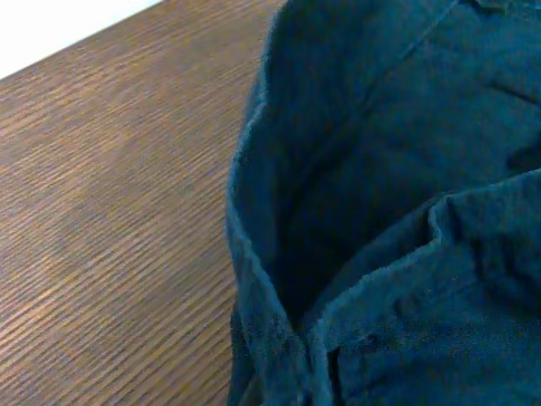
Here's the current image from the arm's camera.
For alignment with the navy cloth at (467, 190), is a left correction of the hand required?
no
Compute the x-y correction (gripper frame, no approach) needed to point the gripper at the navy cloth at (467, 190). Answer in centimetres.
Shift 5.9 centimetres right and 2.4 centimetres up.
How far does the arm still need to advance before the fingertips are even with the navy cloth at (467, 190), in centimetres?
That'd be 6.3 centimetres.
